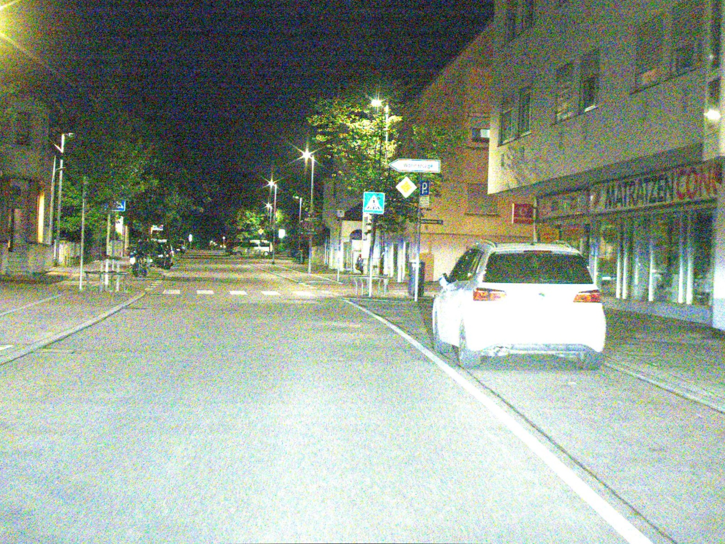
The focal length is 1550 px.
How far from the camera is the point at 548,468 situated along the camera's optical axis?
10912mm

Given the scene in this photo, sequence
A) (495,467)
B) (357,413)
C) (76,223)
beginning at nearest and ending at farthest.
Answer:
(495,467)
(357,413)
(76,223)

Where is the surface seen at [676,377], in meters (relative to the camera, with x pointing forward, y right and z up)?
(18.01, 3.64, -1.22)

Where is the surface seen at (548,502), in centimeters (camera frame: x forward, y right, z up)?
(946, 114, -139)

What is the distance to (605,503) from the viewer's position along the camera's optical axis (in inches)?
371

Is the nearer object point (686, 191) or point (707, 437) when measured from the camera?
point (707, 437)

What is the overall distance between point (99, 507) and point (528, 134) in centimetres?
3481

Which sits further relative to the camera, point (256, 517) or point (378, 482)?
point (378, 482)

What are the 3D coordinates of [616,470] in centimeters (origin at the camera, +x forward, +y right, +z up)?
(1090, 178, -138)

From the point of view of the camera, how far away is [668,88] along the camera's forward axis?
29919mm

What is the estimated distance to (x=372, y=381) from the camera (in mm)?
17591

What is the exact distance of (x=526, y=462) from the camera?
11.2 meters

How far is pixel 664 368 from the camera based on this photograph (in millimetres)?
19430

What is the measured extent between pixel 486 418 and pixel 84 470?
452 centimetres

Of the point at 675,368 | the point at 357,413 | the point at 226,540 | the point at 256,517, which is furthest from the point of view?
the point at 675,368

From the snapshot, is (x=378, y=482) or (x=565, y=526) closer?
(x=565, y=526)

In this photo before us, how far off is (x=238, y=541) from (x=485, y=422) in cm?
563

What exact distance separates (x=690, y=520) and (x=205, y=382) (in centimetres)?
908

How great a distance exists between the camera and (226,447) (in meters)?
11.9

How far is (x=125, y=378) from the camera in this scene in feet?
58.2

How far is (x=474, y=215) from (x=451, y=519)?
5281 cm

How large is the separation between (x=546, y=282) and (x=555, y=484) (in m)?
8.52

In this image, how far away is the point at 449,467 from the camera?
10977mm
